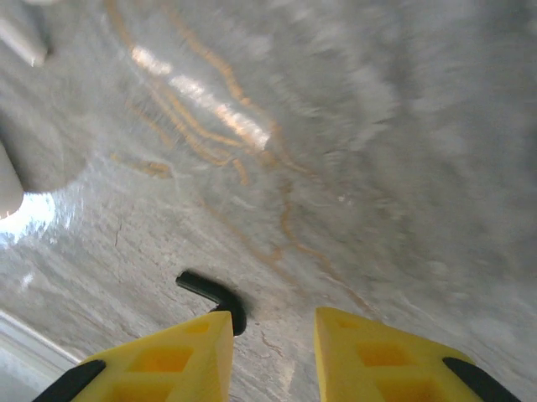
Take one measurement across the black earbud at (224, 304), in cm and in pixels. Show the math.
Physical span ≈ 3.2 cm
Endpoints: (185, 270), (246, 324)
Span in the image = √((246 − 185)² + (324 − 270)²) = 81 px
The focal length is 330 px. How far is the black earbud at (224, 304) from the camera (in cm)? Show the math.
Depth = focal length × physical span ÷ span in the image = 330 × 3.2 ÷ 81 = 13.0 cm
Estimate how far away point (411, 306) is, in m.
0.101
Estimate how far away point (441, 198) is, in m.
0.079
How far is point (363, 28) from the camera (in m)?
0.065
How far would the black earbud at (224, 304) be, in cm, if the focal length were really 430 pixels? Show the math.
Depth = focal length × physical span ÷ span in the image = 430 × 3.2 ÷ 81 = 17.0 cm
